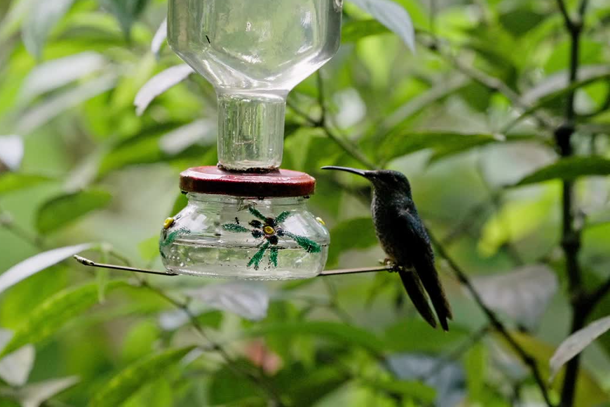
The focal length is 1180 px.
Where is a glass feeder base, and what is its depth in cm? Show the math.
Location: (239, 259)
Edge pixels: (167, 259), (323, 265)
Span in pixels = √((323 - 167)² + (265 - 259)²) = 156 px
Physical span ≈ 8.0 cm
Depth = focal length · physical span / span in pixels = 1180 · 8.0 / 156 = 60.5 cm
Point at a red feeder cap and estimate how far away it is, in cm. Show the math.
Location: (246, 182)
Edge pixels: (180, 179), (315, 185)
Span in pixels = √((315 - 180)² + (185 - 179)²) = 135 px
Physical span ≈ 6.7 cm
Depth = focal length · physical span / span in pixels = 1180 · 6.7 / 135 = 58.6 cm
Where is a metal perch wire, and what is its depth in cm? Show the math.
Location: (170, 273)
Edge pixels: (74, 257), (395, 271)
Span in pixels = √((395 - 74)² + (271 - 257)²) = 321 px
Physical span ≈ 16.0 cm
Depth = focal length · physical span / span in pixels = 1180 · 16.0 / 321 = 58.8 cm
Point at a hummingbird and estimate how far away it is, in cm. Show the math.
Location: (405, 241)
Edge pixels: (374, 171), (444, 329)
Span in pixels = √((444 - 374)² + (329 - 171)²) = 173 px
Physical span ≈ 9.6 cm
Depth = focal length · physical span / span in pixels = 1180 · 9.6 / 173 = 65.5 cm
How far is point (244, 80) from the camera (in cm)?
72.4
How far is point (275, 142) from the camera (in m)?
0.672
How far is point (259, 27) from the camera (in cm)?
70.9
